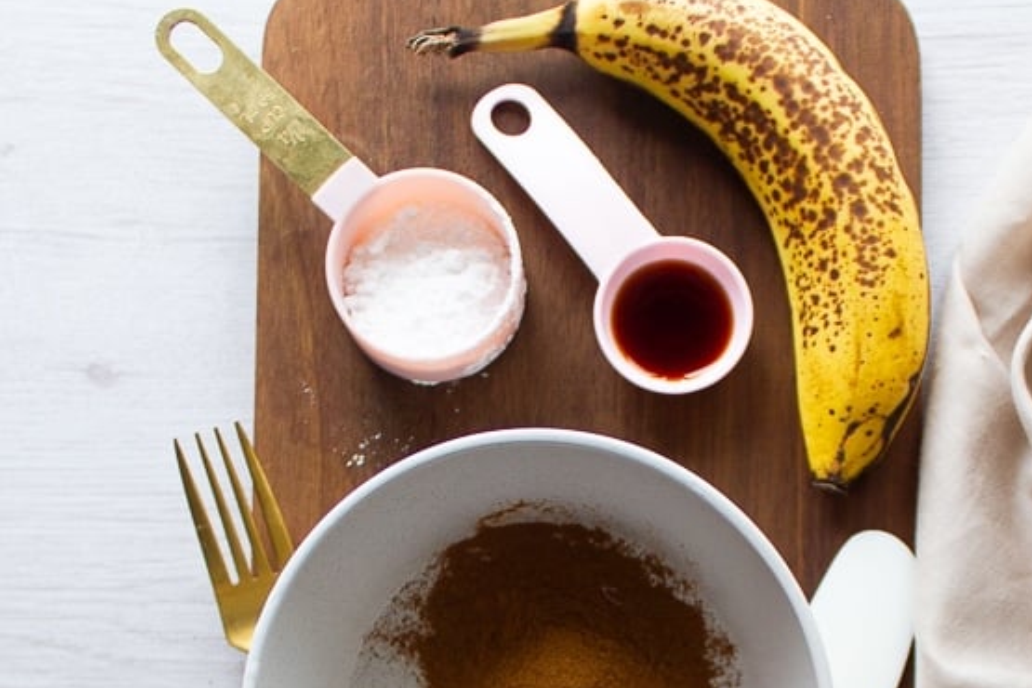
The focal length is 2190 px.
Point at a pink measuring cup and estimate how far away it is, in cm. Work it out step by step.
Pixel: (376, 220)
Edge pixels: (168, 15), (506, 346)
Apparent size = √((506 - 168)² + (346 - 15)²) = 473 px
Physical size ≈ 13.4 cm
Depth = focal length × physical size / apparent size = 2190 × 13.4 / 473 = 62.0 cm
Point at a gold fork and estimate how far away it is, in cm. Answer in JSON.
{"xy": [242, 618], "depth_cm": 62.5}
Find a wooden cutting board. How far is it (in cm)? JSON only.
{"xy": [558, 333], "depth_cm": 63.4}
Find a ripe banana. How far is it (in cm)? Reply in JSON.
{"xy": [781, 168], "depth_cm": 61.8}
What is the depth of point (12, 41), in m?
0.663
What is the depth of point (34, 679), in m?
0.659
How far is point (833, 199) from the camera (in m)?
0.611
